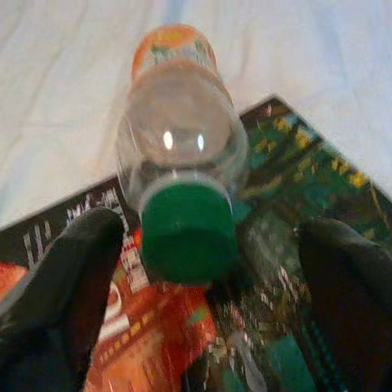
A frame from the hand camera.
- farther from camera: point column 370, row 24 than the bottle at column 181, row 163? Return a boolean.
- True
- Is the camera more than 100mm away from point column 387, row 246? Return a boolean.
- True
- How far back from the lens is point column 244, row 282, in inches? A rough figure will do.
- 6in from the camera.
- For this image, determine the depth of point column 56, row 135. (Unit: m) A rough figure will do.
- It's 0.27m away.
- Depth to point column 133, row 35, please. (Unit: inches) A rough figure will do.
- It's roughly 13in from the lens.
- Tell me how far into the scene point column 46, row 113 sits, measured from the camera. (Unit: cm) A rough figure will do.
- Looks like 29cm.
